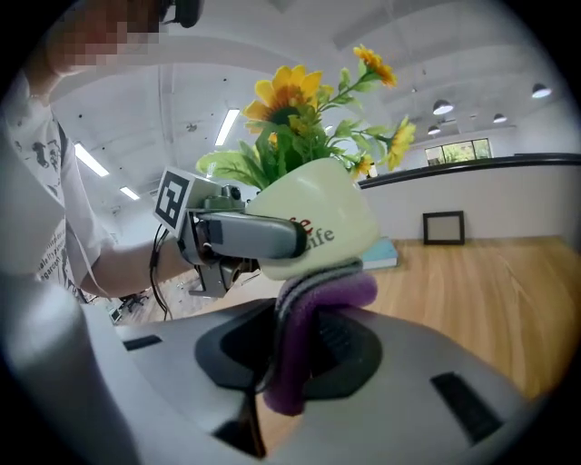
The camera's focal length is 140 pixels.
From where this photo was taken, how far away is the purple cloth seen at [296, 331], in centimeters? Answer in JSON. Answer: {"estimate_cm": 8.5}
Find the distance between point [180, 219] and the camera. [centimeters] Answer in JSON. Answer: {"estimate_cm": 11.0}
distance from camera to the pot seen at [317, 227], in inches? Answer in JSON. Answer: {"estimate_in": 3.5}
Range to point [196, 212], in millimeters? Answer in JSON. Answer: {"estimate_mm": 113}
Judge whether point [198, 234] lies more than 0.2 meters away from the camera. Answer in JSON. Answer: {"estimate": false}
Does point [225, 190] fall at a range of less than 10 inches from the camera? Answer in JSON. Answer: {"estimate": true}
